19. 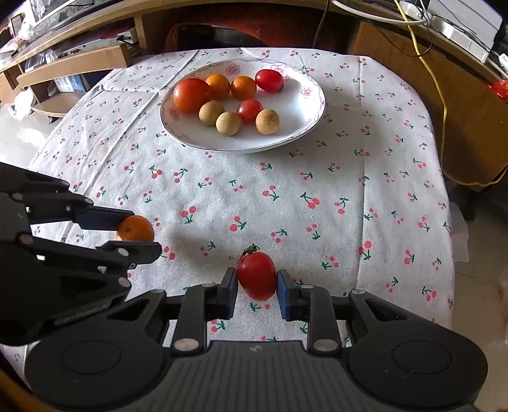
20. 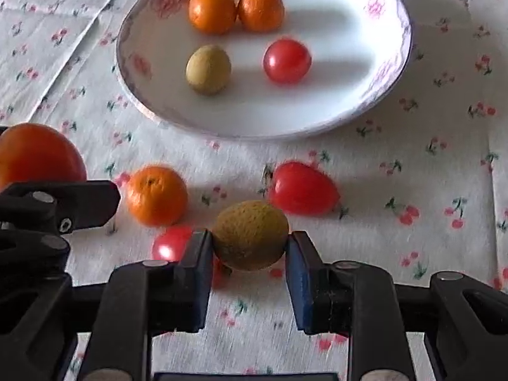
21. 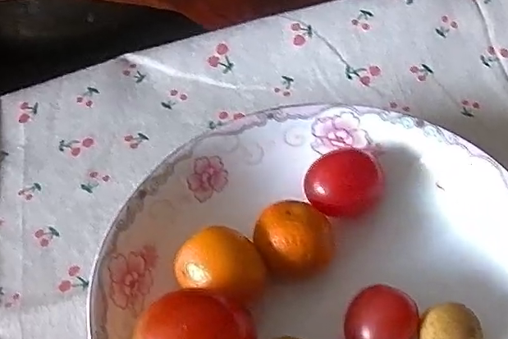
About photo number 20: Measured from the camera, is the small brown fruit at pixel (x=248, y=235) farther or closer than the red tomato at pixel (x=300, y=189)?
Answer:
Closer.
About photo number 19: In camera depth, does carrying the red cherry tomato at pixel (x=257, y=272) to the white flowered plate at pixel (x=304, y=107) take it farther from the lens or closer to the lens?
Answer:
Farther.
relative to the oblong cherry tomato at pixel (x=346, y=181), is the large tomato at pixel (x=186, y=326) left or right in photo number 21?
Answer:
Left.
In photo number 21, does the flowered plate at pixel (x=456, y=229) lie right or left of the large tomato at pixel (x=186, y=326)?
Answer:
Right.
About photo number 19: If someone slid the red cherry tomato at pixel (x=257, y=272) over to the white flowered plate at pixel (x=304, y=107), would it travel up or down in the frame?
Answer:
Up.
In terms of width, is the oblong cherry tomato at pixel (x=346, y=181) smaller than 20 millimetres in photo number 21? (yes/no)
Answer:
No.
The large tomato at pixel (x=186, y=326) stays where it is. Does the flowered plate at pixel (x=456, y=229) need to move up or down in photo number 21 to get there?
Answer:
Down.
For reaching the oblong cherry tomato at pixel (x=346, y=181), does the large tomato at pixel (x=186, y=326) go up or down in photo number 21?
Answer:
Up.
